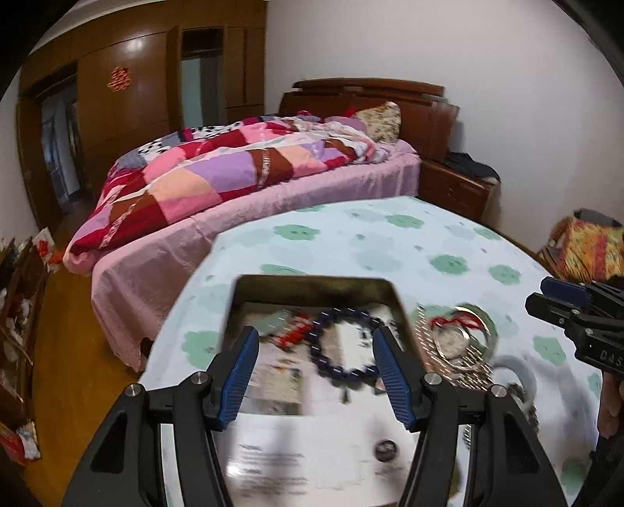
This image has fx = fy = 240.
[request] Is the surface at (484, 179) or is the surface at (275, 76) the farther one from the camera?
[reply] the surface at (275, 76)
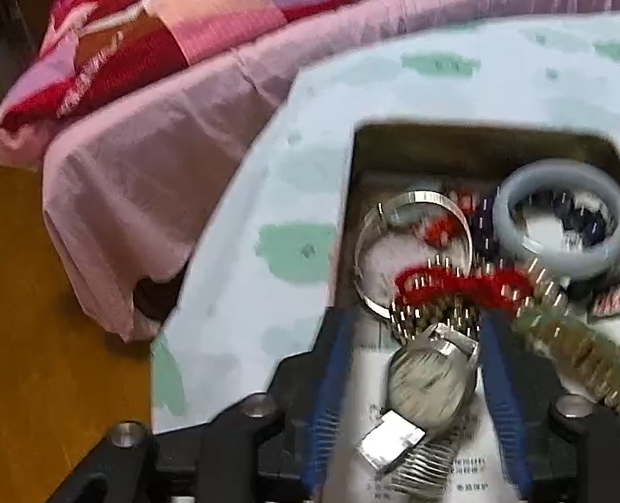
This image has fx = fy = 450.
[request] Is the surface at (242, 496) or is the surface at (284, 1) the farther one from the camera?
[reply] the surface at (284, 1)
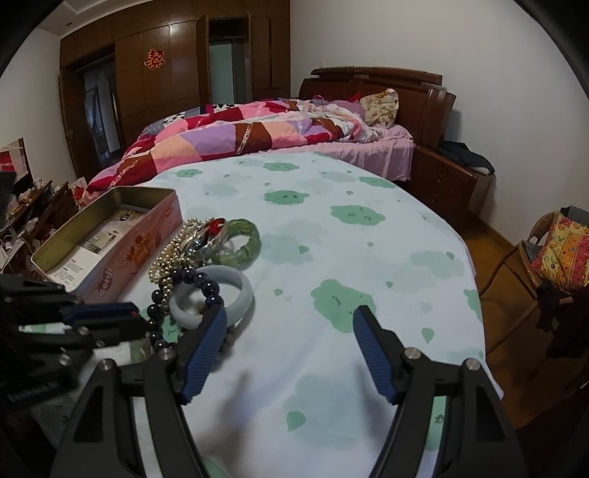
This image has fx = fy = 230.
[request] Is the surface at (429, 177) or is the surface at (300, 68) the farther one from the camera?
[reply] the surface at (300, 68)
